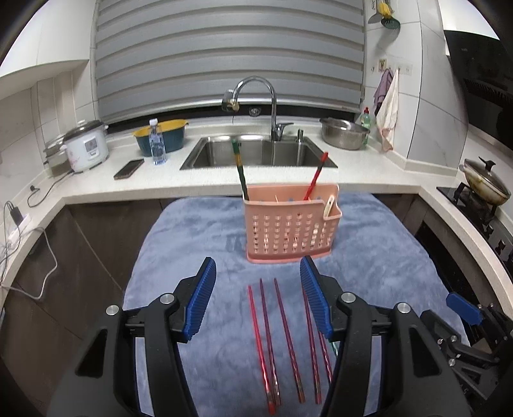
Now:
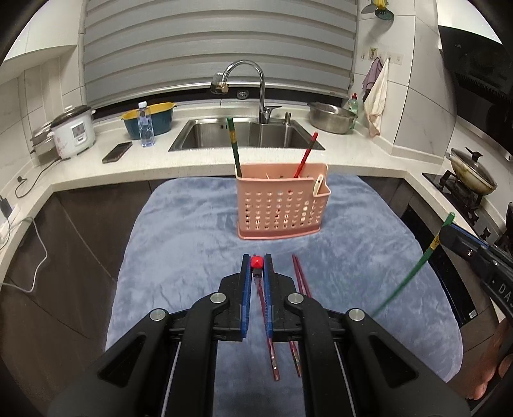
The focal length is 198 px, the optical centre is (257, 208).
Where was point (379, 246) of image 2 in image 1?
[392, 268]
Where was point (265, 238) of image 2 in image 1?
[274, 262]
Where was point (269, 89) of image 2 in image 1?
[281, 105]
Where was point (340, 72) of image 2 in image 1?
[351, 85]
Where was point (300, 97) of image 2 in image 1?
[313, 113]
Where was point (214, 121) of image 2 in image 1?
[226, 139]
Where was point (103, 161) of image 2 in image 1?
[115, 177]
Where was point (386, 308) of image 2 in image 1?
hidden
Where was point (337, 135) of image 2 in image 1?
[350, 151]
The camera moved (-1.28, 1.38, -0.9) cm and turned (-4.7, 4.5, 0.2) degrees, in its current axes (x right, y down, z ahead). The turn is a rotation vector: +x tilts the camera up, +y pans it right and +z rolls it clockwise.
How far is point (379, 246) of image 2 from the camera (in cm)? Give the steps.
In image 1: (392, 268)
Lens distortion: too large to triangulate
Depth by eye ≈ 39.4 cm
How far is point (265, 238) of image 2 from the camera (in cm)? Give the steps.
In image 1: (274, 262)
Lens distortion: small
Without the rotation = (274, 262) rotated by (4.7, -4.5, -0.2) degrees = (258, 245)
Shift in x = 258 - 265 = -7 px, too small to triangulate
Depth by eye ≈ 41.0 cm
